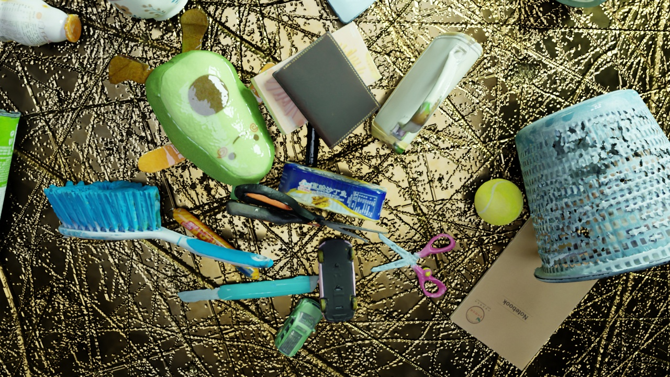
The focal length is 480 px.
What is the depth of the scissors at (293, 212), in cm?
64.2
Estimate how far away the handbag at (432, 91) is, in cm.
59.3
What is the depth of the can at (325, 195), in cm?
66.2
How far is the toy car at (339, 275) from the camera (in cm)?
70.2
